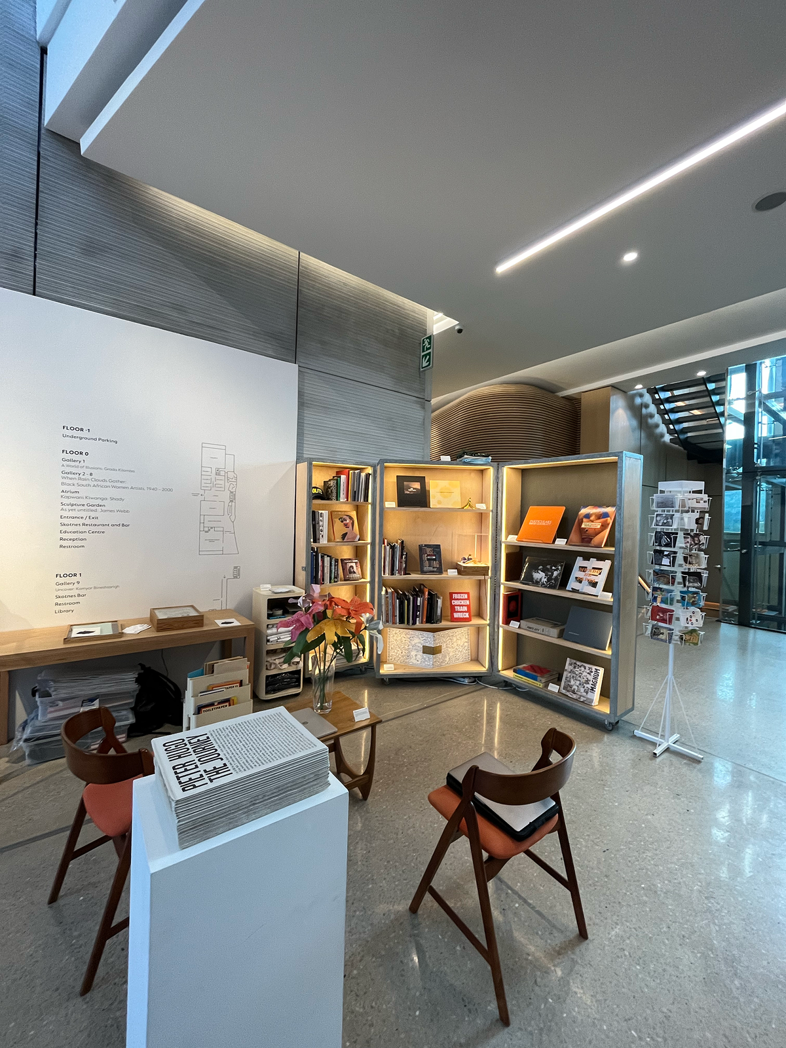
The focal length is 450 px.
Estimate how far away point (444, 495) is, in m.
4.578
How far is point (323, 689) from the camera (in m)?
2.377
